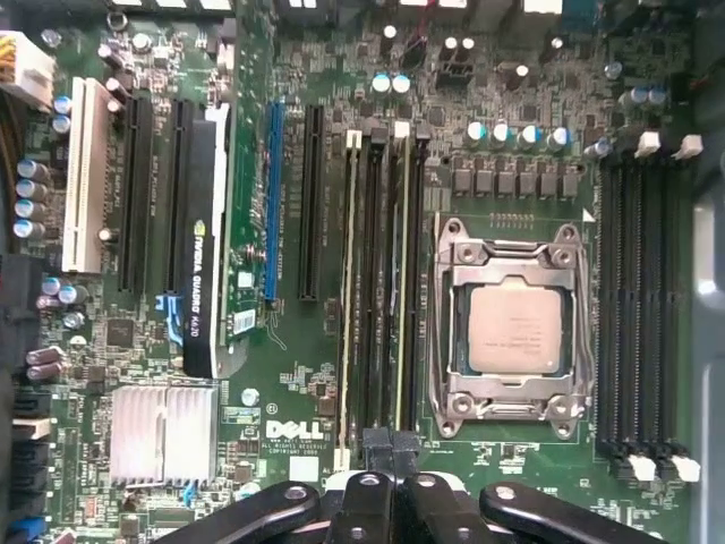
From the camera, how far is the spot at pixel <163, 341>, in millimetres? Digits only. 208
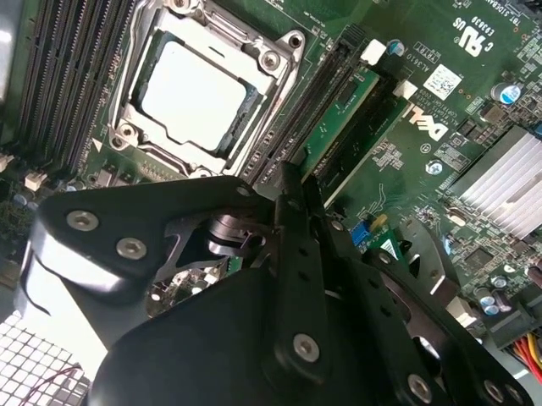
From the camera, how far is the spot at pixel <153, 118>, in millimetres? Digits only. 171
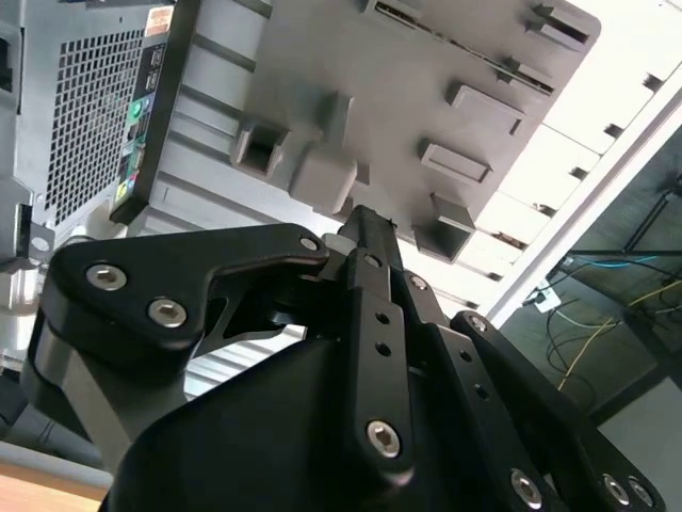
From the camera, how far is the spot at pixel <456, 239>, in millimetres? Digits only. 350
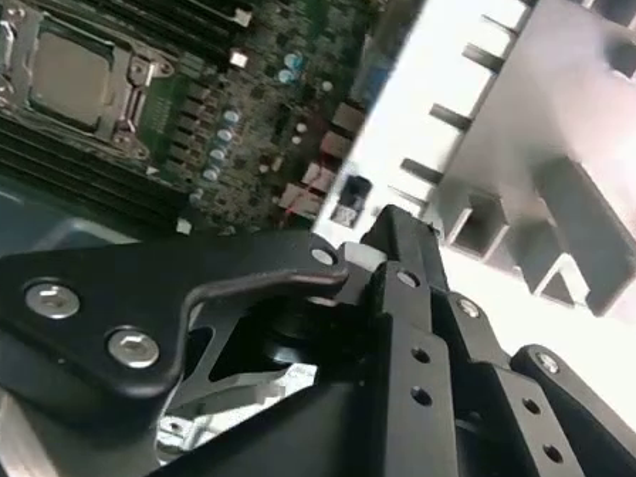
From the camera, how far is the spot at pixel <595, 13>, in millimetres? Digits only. 306
